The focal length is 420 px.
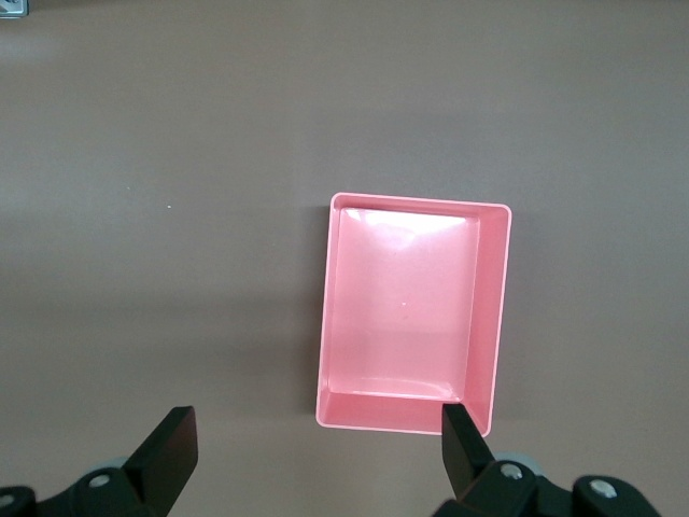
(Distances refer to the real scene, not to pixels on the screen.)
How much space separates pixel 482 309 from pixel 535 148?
26.2 centimetres

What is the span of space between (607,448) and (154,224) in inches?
31.97

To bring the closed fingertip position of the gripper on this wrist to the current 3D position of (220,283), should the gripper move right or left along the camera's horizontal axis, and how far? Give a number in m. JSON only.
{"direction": "left", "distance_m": 0.190}

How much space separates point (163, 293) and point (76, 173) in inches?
9.11

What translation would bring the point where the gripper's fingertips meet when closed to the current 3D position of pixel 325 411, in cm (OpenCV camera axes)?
(-2.0, 16.0, 43.9)

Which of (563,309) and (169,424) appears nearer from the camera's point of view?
(169,424)

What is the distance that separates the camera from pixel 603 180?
0.640 m

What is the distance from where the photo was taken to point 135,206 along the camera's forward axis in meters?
0.653

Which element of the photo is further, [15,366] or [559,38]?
[15,366]

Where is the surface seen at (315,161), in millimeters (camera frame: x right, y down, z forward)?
(-48, -153, 644)

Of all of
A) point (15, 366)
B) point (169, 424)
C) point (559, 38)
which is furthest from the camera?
point (15, 366)

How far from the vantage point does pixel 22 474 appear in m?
0.684

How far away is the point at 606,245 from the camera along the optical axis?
0.647 meters

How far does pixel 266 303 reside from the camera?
66.1 cm

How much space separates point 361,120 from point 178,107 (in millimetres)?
284

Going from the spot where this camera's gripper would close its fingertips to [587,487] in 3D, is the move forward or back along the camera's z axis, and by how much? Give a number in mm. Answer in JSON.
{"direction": "back", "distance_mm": 68}

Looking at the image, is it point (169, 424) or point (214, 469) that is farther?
point (214, 469)

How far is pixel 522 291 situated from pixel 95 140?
711 millimetres

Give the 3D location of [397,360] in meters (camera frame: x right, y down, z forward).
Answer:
(0.081, 0.160, 0.665)

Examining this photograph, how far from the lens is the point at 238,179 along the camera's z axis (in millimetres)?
648

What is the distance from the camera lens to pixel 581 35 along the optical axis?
62.6 centimetres

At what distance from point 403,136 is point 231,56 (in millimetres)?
290

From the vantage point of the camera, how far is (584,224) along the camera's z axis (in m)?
0.645

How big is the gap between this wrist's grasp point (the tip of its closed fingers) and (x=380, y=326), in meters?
0.504

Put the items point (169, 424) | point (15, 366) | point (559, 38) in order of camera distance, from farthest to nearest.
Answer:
point (15, 366), point (559, 38), point (169, 424)

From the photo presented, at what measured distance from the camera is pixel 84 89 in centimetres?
64.2

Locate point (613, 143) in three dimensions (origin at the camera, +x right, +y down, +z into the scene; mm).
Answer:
(410, -179, 636)
